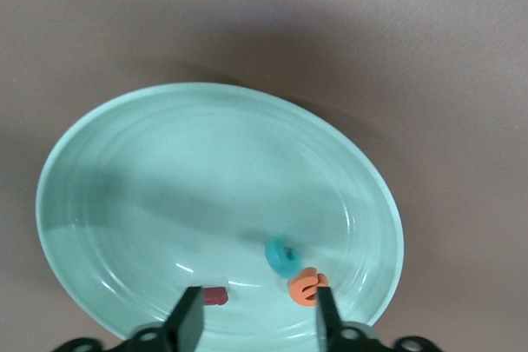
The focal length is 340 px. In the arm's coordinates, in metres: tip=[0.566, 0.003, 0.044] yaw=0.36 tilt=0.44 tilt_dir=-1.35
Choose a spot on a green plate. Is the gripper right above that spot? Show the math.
Green plate: pixel (156, 182)
Where the gripper would land: (266, 244)
Error right in the image ~ -0.061 m
Error up in the image ~ 0.039 m
Image right, in the arm's axes = (cos(yaw), sin(yaw)) = (cos(0.36), sin(0.36)) = (0.936, 0.352)
Image up, in the arm's axes = (-sin(yaw), cos(yaw)) = (-0.352, 0.936)
Move = error right * image right + error up * image up = -0.061 * (0.936, 0.352) + 0.039 * (-0.352, 0.936) = (-0.071, 0.015) m
Target = tip + move = (0.566, 0.003) + (-0.071, 0.015) = (0.495, 0.018) m
Distance to move = sqrt((-0.071)**2 + 0.015**2) = 0.073 m
Lined up (within 0.02 m)? 0.073 >= 0.02, so no
